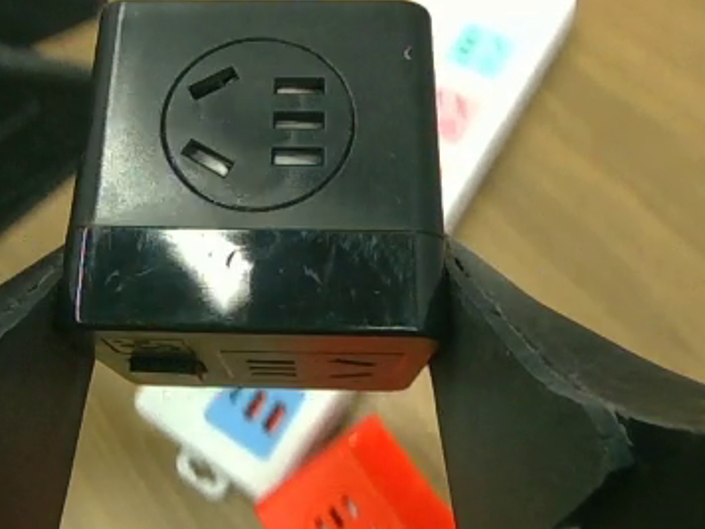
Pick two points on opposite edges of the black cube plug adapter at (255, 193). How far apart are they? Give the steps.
Real span ~ 5.8 cm
Edge pixels: (77, 190), (439, 197)
Apparent span = sqrt((439 - 77)**2 + (197 - 190)**2) = 362 px
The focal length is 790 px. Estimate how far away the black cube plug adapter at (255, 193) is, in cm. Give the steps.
Depth = focal length * real span / apparent span = 790 * 5.8 / 362 = 12.7 cm
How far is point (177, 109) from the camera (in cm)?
12.9
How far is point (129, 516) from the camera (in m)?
0.35
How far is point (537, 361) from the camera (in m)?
0.09
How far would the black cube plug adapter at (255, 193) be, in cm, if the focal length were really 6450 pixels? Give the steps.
Depth = focal length * real span / apparent span = 6450 * 5.8 / 362 = 103.3 cm
